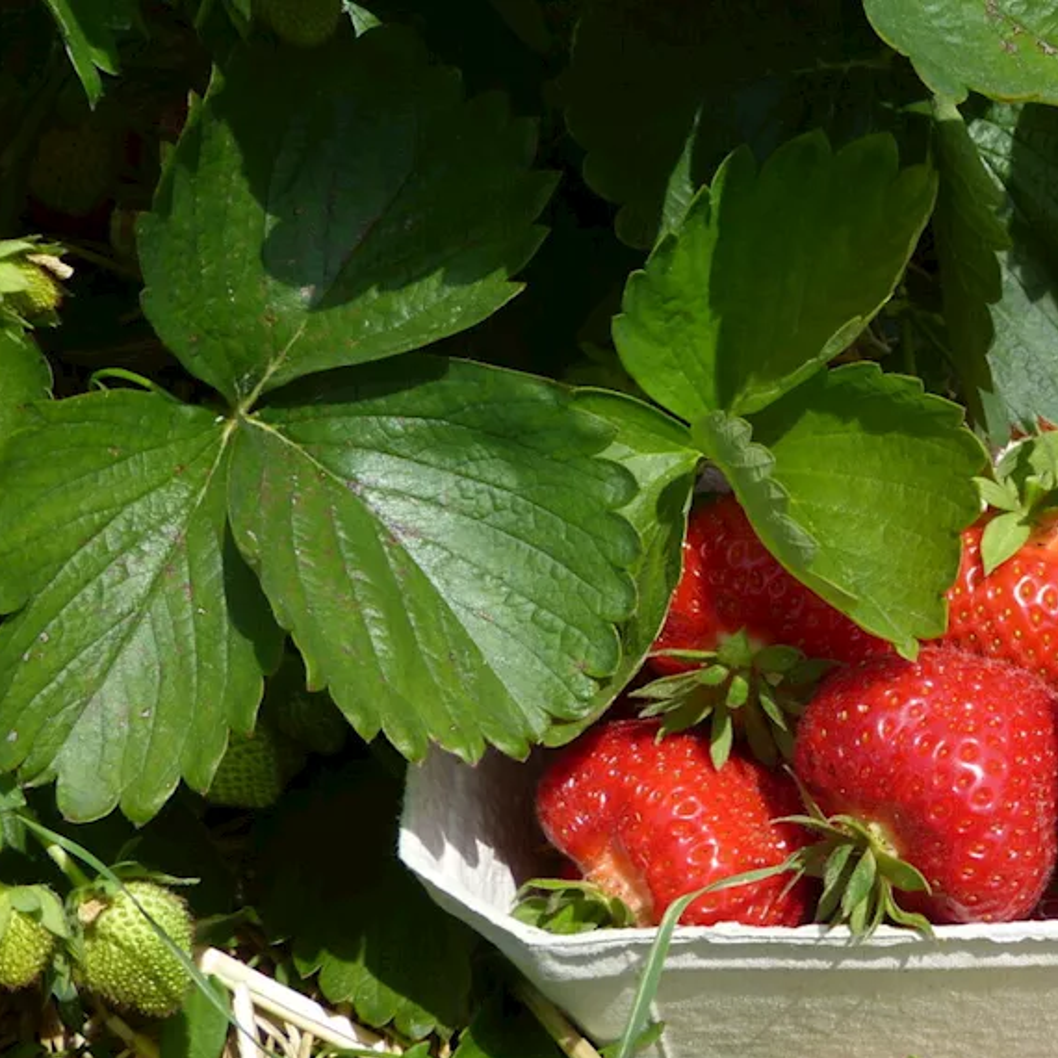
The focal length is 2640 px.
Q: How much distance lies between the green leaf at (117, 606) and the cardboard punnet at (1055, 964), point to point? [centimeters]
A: 15.2 cm
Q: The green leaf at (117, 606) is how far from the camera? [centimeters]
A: 39.4 cm
